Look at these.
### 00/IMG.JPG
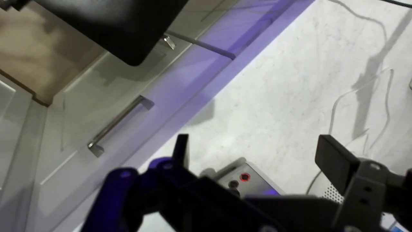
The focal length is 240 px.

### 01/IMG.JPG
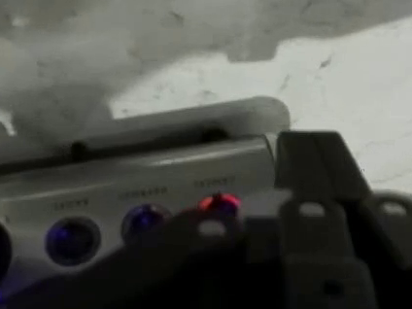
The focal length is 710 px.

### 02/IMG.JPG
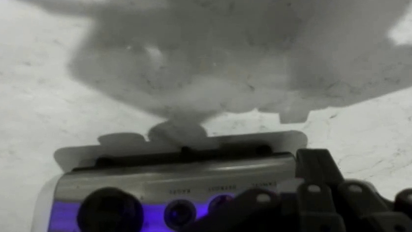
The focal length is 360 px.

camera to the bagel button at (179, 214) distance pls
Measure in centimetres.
Roughly 18.6cm from the viewpoint.
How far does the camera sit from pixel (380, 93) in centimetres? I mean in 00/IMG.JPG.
The camera is 56.6cm from pixel (380, 93).
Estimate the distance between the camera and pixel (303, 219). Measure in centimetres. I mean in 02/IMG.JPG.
Its depth is about 9.8cm.
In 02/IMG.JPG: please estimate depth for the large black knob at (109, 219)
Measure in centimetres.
Somewhere near 17.2cm.
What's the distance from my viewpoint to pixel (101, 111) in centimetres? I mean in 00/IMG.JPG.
Pixel (101, 111) sits about 60.6cm away.
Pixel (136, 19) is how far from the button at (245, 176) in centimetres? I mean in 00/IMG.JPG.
Roughly 33.7cm in a straight line.
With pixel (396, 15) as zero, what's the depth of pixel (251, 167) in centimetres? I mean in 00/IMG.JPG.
Estimated -6.3cm.
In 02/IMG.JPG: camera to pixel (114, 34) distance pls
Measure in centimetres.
15.1cm from the camera.
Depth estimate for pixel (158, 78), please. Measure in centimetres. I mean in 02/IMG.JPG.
17.4cm.
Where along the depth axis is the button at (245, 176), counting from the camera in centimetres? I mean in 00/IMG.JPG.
I'd say 37.9cm.
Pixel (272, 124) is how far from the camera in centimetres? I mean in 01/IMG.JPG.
Looks like 27.2cm.
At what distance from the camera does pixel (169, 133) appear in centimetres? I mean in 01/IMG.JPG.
It's 26.5cm away.
